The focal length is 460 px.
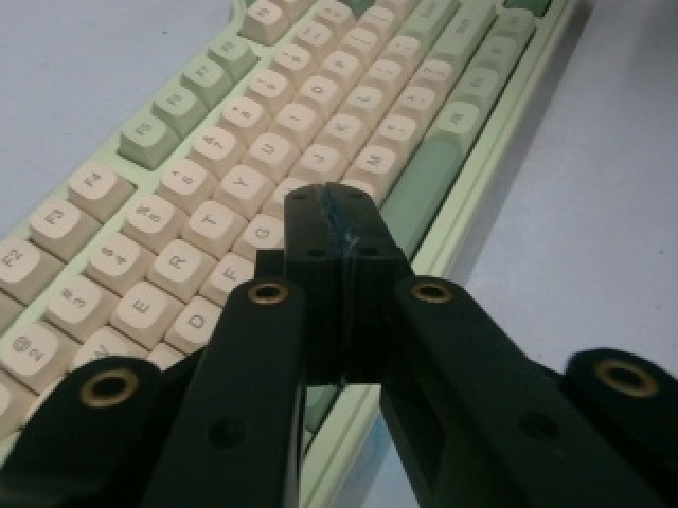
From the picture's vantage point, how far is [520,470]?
4.8 cm

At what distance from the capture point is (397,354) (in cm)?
8.0

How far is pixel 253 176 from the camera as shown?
16.8cm

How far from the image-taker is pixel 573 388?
2.56 inches

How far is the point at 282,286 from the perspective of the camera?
7.8 cm

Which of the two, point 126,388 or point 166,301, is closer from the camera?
point 126,388

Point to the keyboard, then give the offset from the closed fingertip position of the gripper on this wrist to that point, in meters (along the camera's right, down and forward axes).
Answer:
[168,159], offset (-0.063, -0.033, 0.069)

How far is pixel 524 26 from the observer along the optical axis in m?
0.218

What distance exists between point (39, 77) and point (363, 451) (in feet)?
0.873

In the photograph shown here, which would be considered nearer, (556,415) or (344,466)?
(556,415)

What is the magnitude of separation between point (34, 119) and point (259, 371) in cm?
24.5

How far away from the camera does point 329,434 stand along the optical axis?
13.0 centimetres

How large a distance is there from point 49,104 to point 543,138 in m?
0.253

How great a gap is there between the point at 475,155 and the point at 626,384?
13.3cm

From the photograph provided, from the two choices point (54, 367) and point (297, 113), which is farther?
point (297, 113)

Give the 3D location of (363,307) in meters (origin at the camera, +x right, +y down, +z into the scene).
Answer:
(0.004, 0.010, 0.083)

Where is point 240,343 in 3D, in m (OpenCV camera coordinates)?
(-0.014, 0.013, 0.065)

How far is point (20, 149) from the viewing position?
0.724 ft
